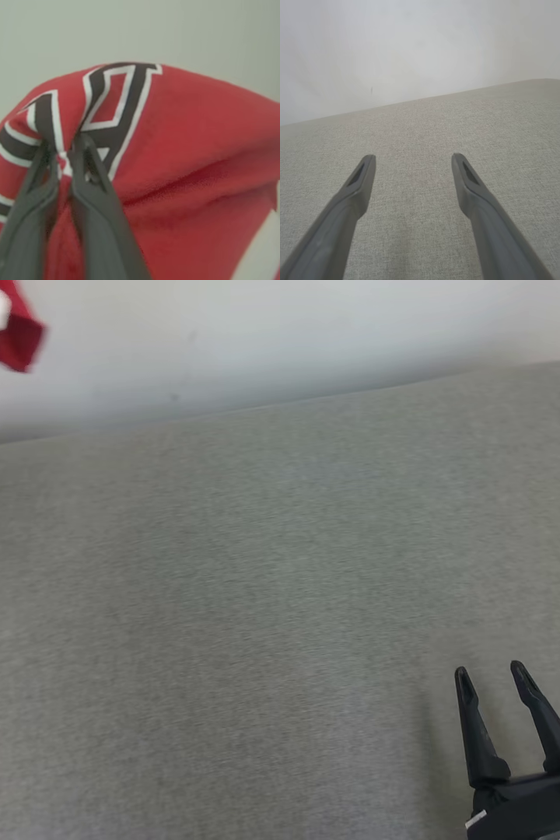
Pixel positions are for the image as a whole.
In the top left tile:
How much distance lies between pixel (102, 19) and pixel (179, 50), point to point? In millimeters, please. About 131 mm.
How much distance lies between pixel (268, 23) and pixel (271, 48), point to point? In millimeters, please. About 42 mm.
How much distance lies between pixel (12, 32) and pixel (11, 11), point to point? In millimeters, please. About 27 mm.
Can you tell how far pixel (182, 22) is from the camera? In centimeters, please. About 51.8 cm.
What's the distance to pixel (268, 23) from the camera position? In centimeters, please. About 58.6 cm.
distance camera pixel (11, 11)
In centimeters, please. About 39.5 cm.
